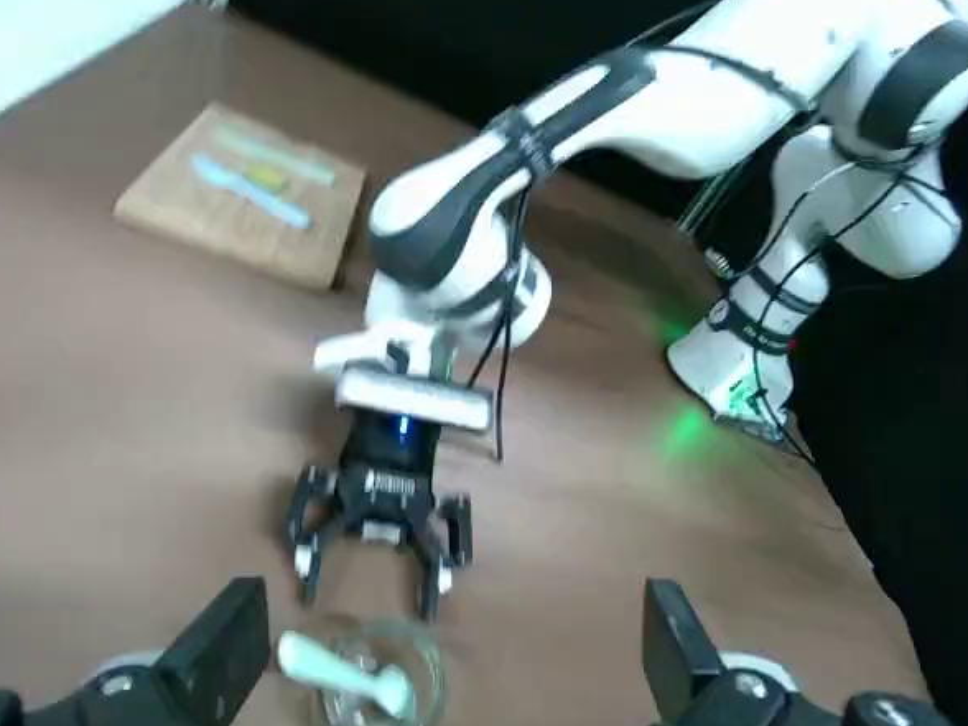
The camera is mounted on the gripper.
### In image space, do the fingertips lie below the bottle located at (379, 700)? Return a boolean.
False.

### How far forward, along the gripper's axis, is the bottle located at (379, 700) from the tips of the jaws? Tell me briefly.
Something like 22.5cm.

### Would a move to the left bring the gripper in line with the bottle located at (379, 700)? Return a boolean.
true

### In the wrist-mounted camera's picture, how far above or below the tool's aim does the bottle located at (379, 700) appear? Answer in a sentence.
Move 18.1cm down.

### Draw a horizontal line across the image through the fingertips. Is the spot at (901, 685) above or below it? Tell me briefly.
The spot at (901, 685) appears below the fingertips in the image.

